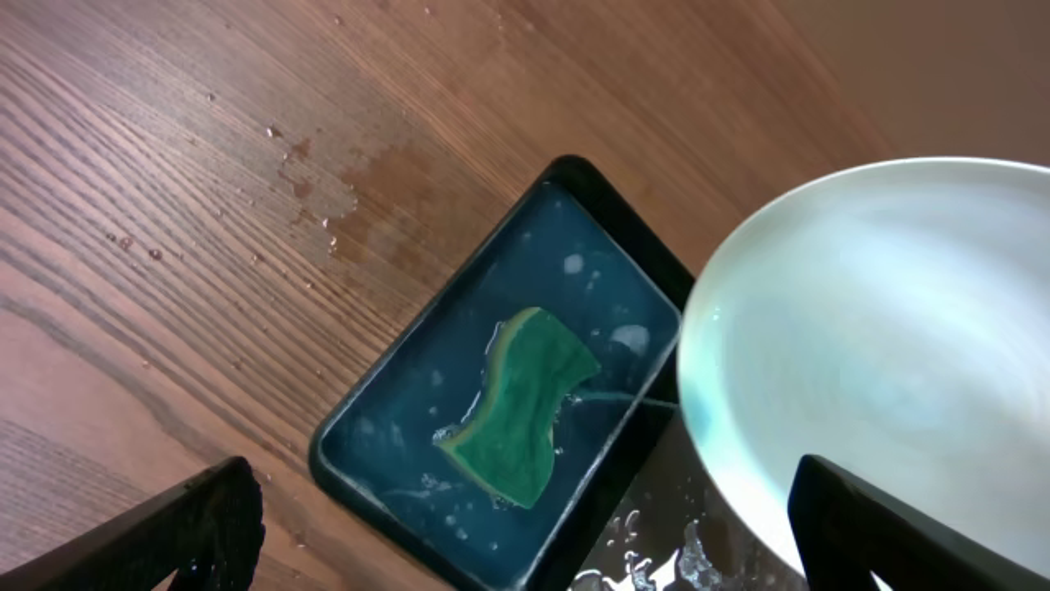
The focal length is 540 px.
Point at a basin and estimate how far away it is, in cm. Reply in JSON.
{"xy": [412, 378], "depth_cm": 34.4}
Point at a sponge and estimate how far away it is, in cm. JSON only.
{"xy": [522, 403], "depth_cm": 37.0}
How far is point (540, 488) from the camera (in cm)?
37.1
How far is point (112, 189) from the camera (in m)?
0.289
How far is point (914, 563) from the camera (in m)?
0.065
